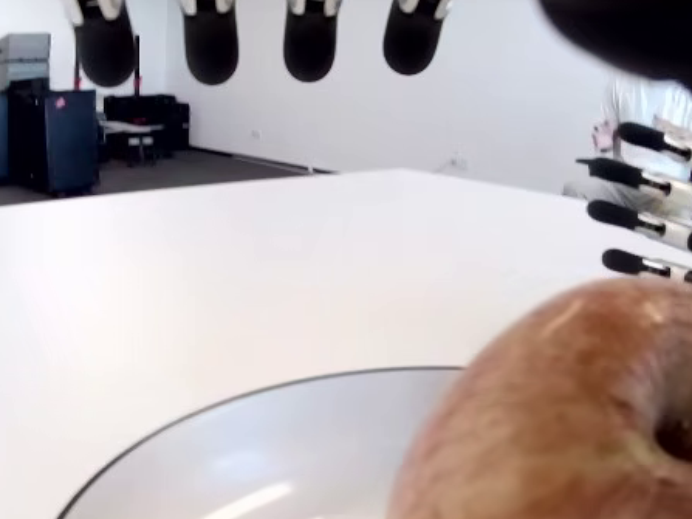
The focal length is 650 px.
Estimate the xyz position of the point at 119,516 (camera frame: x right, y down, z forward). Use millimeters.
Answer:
(-51, 60, 134)

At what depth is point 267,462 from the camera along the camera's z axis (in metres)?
0.168

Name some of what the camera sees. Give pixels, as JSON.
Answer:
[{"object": "apple", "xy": [606, 468]}]

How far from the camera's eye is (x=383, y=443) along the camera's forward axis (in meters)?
0.184

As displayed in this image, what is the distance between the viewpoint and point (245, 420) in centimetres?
17.1

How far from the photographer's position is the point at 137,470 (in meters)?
0.145

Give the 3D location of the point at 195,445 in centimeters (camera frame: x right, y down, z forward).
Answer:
(-3.8, 4.8, 15.9)

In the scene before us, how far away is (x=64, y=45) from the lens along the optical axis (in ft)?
14.613

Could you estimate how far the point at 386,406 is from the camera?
0.628 ft

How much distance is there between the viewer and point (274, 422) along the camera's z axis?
17.5 cm

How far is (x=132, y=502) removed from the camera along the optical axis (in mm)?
139
